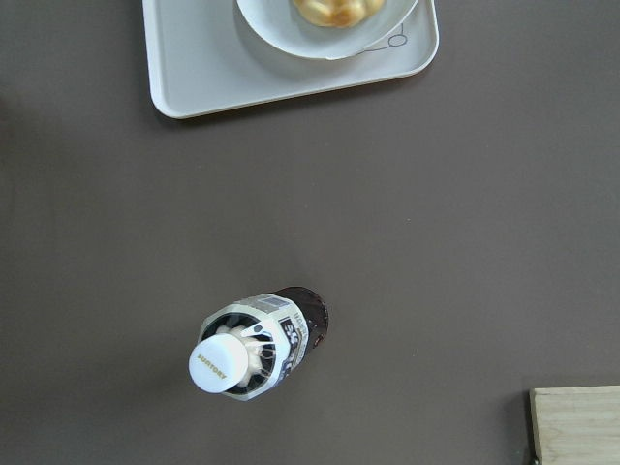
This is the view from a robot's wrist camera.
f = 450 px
- distance the spot at <125, 89> to the spot at <141, 57> (centimetres): 4.1
- larger camera distance the spot at <125, 89> or the spot at <581, 159>: spot at <125, 89>
- farther from lens, the spot at <141, 57> or the spot at <287, 327>: spot at <141, 57>
- viewer distance to the spot at <443, 148> (centimetres): 43.9
- depth reading for the spot at <551, 160> (centimetres): 41.9
- real distance the spot at <581, 159> to the spot at <458, 287> (centimetres): 16.3
- point-to-point distance the spot at <551, 160>–the spot at <287, 327> (centimetres): 29.8
- estimated depth of the spot at <458, 287> (centimetres): 42.8
